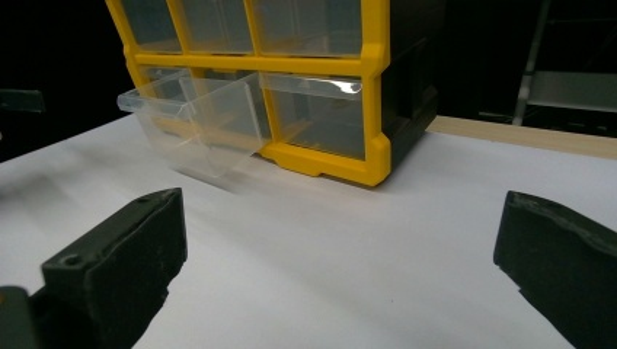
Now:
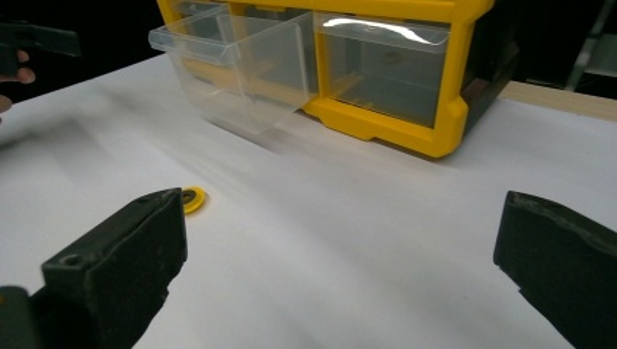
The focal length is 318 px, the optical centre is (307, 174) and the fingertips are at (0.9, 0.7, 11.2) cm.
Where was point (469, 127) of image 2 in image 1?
[399, 157]
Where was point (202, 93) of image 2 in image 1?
[169, 145]
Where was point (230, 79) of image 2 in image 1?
[192, 131]
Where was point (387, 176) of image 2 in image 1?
[332, 205]
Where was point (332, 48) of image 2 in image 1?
[278, 101]
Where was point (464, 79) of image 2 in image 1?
[383, 118]
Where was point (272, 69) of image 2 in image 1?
[233, 120]
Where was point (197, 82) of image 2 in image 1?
[165, 136]
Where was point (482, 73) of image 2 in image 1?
[403, 112]
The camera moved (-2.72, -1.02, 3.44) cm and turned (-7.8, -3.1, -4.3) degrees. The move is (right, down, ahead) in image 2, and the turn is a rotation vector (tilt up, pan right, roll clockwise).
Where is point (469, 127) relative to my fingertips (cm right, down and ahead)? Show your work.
In image 1: (399, 157)
Lens distortion: small
With the camera's turn undone = (399, 157) rotated by (7.8, 3.1, 4.3) degrees = (422, 120)
Parallax in x = 422 - 469 = -47 px
Pixels from centre = 422 - 307 = 115 px
Depth = (focal length × move right - pixels from centre × move ahead) / parallax = (318 × (-2.72) - 115 × 3.44) / (-47) = (-864.96 - 395.6) / (-47) = -1260.56 / (-47) = 26.8 cm
Right of the camera = (x - centre x) × depth / focal length = (469 - 307) × 26.8 / 318 = 13.7 cm
Down from the camera = (y - centre y) × depth / focal length = (127 - 174) × 26.8 / 318 = -4.0 cm
Offset = (right, down, depth) - fingertips = (13.7, -4.0, 26.8) - (0.9, 0.7, 11.2) = (12.8, -4.7, 15.6) cm
Between the fingers? no
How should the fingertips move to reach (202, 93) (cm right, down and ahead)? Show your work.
In image 1: (169, 145)
Lens distortion: small, but the point shifts too little to triangulate reliably
Depth ≈ 30.2 cm
Right of the camera = (x - centre x) × depth / focal length = (202 - 307) × 30.2 / 318 = -10.0 cm
Down from the camera = (y - centre y) × depth / focal length = (93 - 174) × 30.2 / 318 = -7.7 cm
Offset = (right, down, depth) - fingertips = (-10.0, -7.7, 30.2) - (0.9, 0.7, 11.2) = (-10.9, -8.4, 19.0) cm
Between the fingers? no
